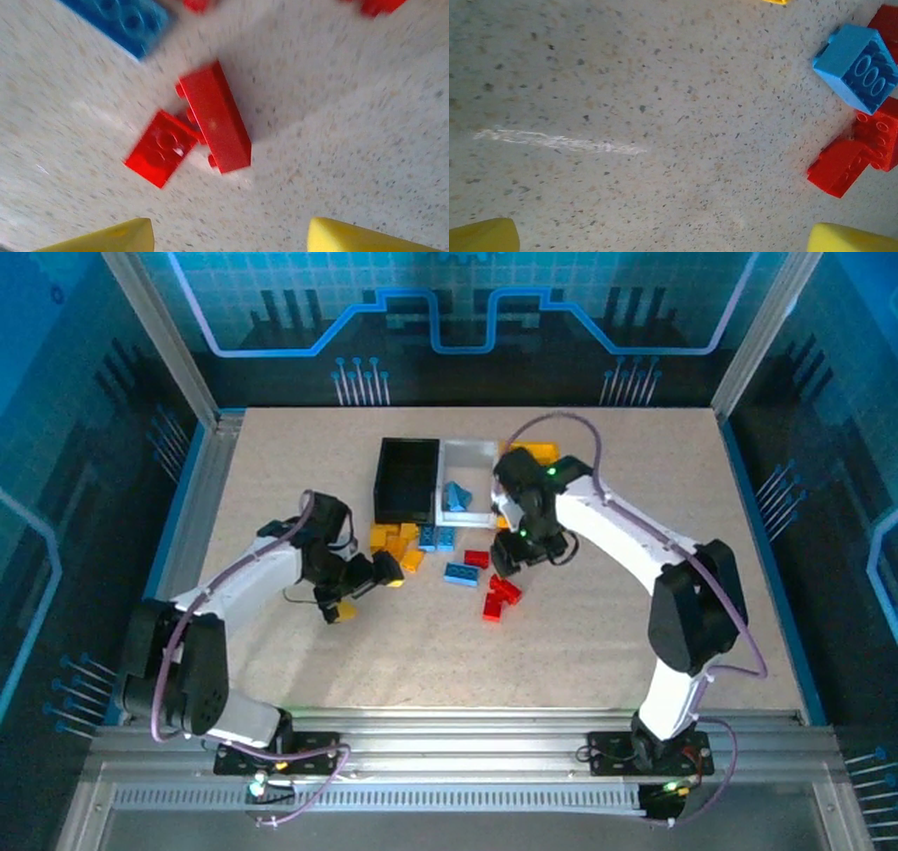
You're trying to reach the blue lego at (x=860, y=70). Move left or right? right
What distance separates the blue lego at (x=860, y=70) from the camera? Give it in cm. 17.5 cm
